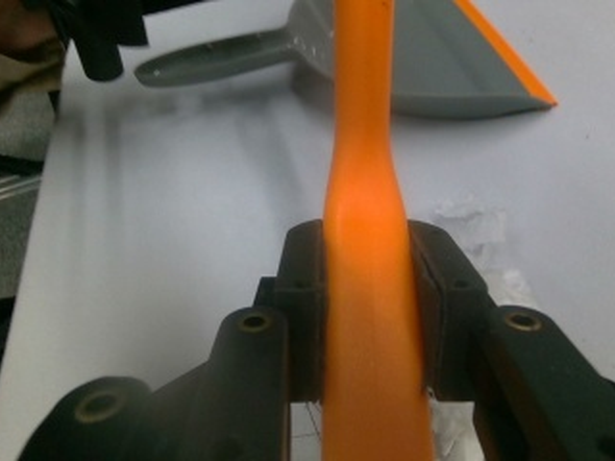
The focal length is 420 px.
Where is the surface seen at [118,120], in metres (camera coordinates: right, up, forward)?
(-0.138, 0.081, 0.311)

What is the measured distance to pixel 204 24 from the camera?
371 mm

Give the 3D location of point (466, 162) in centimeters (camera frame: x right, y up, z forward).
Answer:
(9.3, 4.0, 24.1)

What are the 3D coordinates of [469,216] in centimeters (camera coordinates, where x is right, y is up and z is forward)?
(8.7, 0.8, 22.0)

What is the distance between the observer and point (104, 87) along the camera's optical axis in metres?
0.335

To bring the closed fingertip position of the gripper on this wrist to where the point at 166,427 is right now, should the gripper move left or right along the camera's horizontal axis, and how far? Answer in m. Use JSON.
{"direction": "left", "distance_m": 0.034}

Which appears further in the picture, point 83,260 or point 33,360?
point 83,260

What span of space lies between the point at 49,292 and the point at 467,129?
0.261m

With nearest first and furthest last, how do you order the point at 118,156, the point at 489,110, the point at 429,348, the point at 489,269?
the point at 429,348 < the point at 489,269 < the point at 489,110 < the point at 118,156

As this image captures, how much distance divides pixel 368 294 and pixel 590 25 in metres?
0.330

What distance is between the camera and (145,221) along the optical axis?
0.829 ft

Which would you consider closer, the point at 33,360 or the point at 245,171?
the point at 33,360

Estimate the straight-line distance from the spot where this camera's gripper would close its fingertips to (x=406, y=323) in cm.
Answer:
3.5

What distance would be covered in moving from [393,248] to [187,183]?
205mm

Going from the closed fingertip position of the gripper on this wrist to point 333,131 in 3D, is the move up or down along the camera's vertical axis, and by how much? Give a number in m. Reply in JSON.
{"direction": "up", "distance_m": 0.070}

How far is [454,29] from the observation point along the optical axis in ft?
0.997

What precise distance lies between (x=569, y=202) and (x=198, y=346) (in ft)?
0.672

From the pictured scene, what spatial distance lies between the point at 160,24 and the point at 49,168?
0.175 metres

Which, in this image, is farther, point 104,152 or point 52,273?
point 104,152

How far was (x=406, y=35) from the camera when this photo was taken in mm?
313

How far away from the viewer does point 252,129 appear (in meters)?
0.283

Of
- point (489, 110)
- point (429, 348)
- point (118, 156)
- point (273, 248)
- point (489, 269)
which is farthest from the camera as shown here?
point (118, 156)

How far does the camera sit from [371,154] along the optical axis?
8.5 centimetres

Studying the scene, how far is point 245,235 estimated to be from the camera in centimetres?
23.6

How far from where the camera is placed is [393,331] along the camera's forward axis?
0.254 ft

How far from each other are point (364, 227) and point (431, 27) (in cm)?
28.9

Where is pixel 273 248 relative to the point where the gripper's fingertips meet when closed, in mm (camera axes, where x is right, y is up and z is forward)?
(-32, -4, 116)
